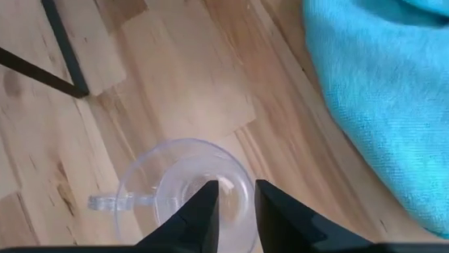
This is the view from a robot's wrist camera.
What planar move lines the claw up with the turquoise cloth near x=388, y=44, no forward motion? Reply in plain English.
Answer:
Translate 4 inches right and 2 inches up.
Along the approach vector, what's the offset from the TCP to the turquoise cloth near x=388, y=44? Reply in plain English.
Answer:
4 inches.
